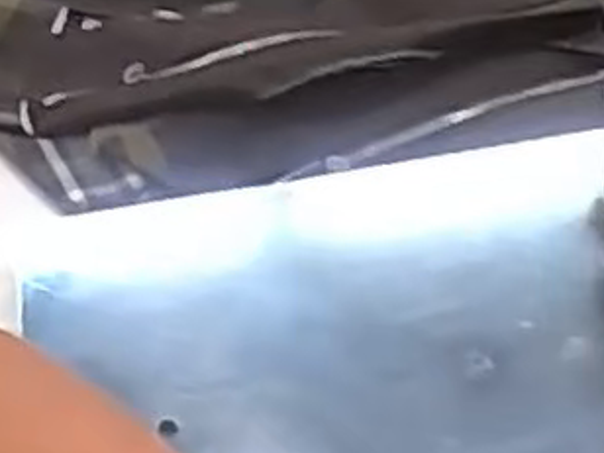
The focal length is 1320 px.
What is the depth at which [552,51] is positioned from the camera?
2.088ft

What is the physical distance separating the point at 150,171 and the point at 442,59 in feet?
0.478

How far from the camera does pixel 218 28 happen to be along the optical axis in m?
0.681

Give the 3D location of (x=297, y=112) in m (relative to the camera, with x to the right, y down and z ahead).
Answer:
(-0.002, -0.053, 0.614)

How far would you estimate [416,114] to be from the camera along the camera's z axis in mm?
616

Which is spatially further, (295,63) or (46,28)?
(46,28)

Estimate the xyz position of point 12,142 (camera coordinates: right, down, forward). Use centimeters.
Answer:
(-13.6, -4.0, 63.8)

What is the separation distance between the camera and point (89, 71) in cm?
65.9

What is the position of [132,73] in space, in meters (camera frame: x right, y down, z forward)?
(-0.081, -0.074, 0.644)

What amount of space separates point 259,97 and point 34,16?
6.04 inches

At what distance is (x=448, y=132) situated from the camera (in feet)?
1.995

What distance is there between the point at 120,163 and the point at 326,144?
95mm

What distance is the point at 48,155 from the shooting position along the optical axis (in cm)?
63.0

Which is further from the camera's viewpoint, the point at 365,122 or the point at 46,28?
the point at 46,28

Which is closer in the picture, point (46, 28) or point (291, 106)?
point (291, 106)

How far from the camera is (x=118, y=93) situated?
63.8 centimetres

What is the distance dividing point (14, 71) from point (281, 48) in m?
0.135

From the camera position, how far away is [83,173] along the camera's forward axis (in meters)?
0.615

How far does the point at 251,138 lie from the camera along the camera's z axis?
610mm

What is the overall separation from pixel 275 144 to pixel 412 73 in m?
0.073

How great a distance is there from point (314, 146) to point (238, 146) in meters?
0.035
